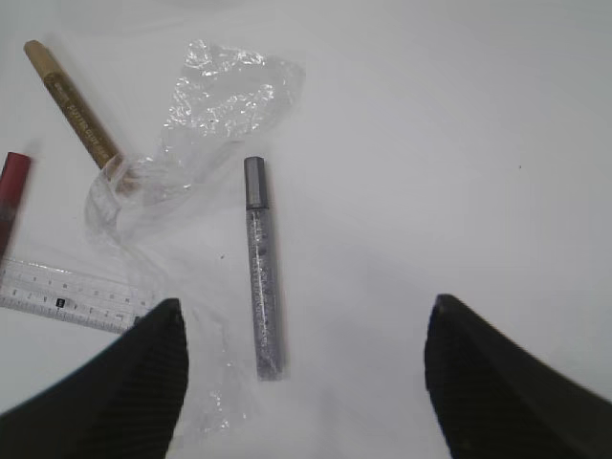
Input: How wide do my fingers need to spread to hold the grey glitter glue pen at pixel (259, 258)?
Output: For the grey glitter glue pen at pixel (259, 258), the width is 16 mm.
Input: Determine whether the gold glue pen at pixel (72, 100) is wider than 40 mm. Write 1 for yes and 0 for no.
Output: 0
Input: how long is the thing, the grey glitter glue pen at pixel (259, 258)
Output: Lengthwise, the grey glitter glue pen at pixel (259, 258) comes in at around 128 mm.
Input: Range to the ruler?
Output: From the lens, the ruler is about 290 mm away.
